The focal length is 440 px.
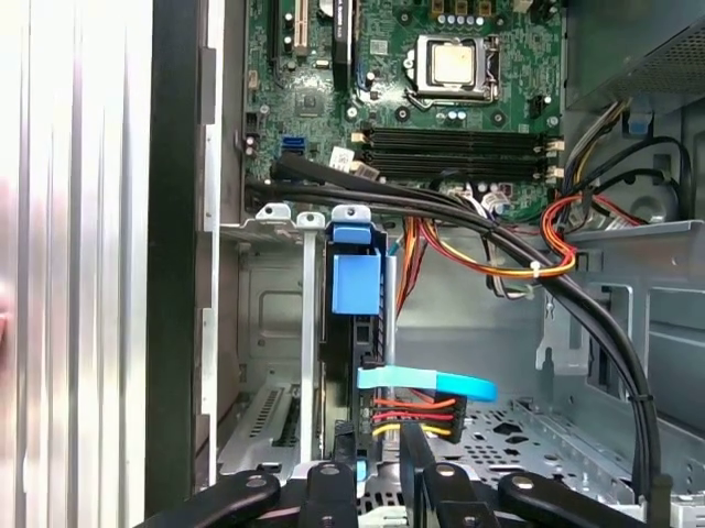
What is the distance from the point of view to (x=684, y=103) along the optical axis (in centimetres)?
33.5

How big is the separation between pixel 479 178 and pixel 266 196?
15.9cm

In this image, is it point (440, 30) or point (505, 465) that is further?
point (440, 30)

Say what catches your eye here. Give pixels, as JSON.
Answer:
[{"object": "light-blue data cable", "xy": [424, 381]}]

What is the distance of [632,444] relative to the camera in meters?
0.25

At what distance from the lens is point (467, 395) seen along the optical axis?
193 mm

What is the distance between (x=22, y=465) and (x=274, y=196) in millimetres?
298

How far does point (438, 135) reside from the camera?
32.9 centimetres

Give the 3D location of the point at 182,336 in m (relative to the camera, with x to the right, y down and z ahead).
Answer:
(-0.068, 0.026, 0.172)

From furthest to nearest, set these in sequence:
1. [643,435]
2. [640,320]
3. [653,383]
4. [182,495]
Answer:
[653,383]
[640,320]
[643,435]
[182,495]

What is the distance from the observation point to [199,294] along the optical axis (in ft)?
0.58

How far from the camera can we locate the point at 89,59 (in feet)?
1.10

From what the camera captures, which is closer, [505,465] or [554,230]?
[505,465]

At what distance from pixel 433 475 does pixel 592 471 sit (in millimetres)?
182

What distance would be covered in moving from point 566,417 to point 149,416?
0.29 meters

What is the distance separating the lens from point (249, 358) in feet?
1.11

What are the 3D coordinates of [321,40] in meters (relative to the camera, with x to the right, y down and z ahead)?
(-0.024, -0.175, 0.329)

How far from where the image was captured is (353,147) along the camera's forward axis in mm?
330
